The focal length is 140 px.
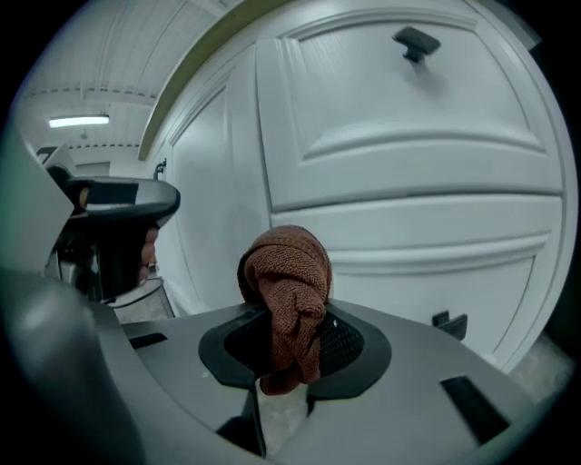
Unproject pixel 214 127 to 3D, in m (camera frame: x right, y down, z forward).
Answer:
(-0.098, -0.129, 0.134)

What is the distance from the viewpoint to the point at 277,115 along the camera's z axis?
0.300ft

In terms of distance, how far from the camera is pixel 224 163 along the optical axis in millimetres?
132

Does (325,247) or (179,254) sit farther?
(179,254)

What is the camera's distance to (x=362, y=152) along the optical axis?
0.07 meters

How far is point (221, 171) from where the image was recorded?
136 mm

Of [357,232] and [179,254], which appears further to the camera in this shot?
[179,254]

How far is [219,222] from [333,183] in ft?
0.44

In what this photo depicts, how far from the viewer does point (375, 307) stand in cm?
8.8

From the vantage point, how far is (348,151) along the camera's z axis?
77 millimetres

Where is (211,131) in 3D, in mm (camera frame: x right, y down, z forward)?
(-106, -128, 138)

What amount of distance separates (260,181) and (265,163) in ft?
0.05

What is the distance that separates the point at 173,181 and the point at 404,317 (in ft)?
1.25

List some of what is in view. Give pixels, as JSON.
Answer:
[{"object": "cloth", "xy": [289, 291]}]

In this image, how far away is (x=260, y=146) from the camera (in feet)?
0.34

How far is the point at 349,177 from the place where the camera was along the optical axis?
0.08m

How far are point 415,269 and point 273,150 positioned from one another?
13.3cm
